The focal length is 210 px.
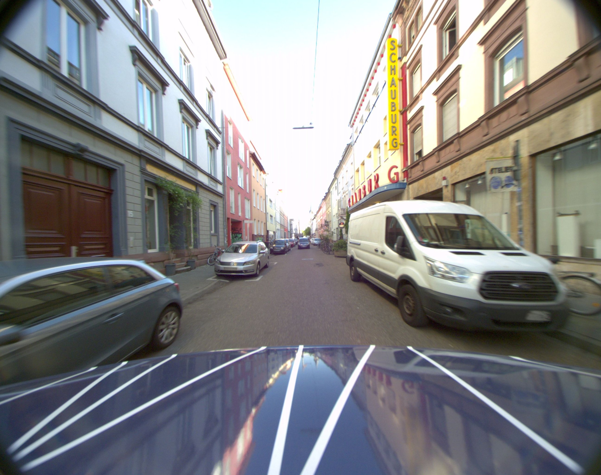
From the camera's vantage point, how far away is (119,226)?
261 inches

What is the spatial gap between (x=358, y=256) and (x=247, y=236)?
16.4m

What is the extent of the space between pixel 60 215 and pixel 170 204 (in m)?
4.92

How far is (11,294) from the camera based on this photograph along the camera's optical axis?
1.75 metres

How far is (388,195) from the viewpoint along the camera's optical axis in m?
13.2

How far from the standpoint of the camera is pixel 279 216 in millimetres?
50126

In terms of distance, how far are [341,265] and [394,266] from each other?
8400 mm

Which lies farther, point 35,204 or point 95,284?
point 35,204

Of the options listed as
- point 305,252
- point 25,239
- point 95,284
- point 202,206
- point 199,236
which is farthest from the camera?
point 305,252

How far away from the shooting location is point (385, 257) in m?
4.54

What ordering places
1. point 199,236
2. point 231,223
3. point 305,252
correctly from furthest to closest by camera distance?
point 305,252, point 231,223, point 199,236

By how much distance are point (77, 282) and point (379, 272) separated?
4.86 metres

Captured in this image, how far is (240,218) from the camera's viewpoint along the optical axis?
62.9ft

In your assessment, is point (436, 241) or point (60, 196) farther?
point (60, 196)

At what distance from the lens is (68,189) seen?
5.39 metres

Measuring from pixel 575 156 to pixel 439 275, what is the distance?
236 inches

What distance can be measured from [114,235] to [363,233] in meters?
7.59

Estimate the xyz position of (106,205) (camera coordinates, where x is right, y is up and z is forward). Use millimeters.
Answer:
(-6002, 1066, 6490)

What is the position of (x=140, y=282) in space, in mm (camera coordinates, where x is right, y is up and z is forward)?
(-2266, -600, 2962)

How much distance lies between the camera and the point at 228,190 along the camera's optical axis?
1636cm

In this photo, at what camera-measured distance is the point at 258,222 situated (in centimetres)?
2685

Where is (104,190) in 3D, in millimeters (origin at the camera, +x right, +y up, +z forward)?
(-6146, 1534, 6572)

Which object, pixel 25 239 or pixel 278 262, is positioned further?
pixel 278 262
